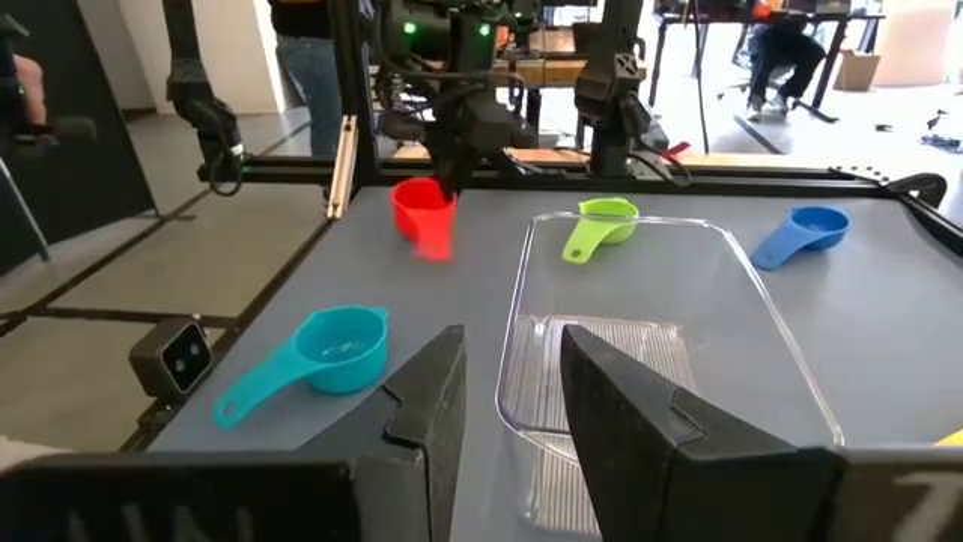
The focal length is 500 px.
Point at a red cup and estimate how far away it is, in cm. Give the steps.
Location: (426, 216)
Opposite edges: (394, 219), (453, 219)
Size in pixels = 453 − 394 = 59 px
Actual size ≈ 7.3 cm
Distance = focal length × actual size / size in pixels = 500 × 7.3 / 59 = 61.9 cm
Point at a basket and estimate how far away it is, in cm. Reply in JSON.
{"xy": [647, 331], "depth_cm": 43.4}
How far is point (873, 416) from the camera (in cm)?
34.5
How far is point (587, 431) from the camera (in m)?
0.088
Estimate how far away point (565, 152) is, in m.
0.834
